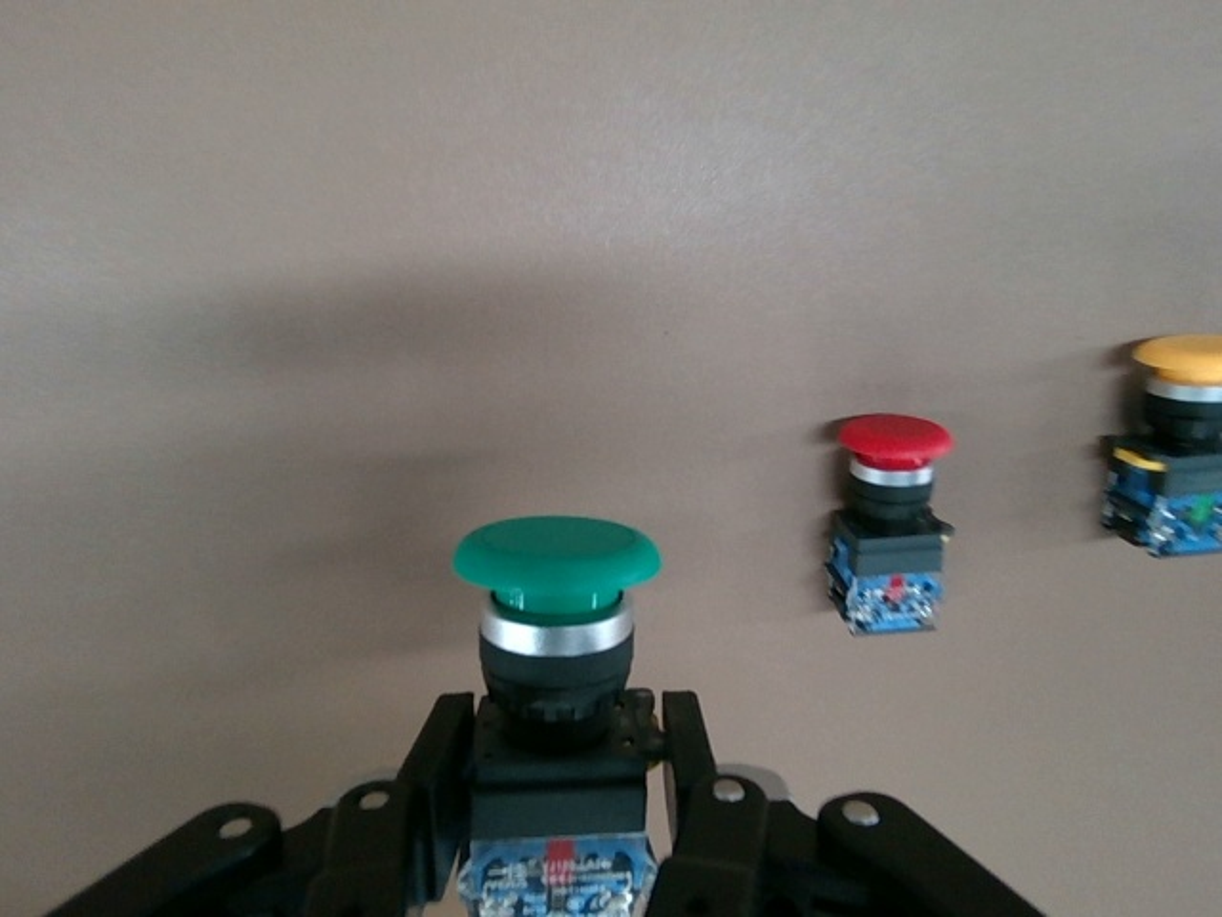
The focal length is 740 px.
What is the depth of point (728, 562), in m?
0.29
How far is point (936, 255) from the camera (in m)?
0.26
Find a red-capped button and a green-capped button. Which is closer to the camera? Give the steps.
Red-capped button: pixel (892, 526), depth: about 26.2 cm
Green-capped button: pixel (558, 564), depth: about 13.0 cm
Comparison: 13.0 < 26.2
Closer: green-capped button
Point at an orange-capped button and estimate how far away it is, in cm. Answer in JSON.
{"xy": [1175, 449], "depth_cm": 26.1}
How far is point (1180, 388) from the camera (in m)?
0.26
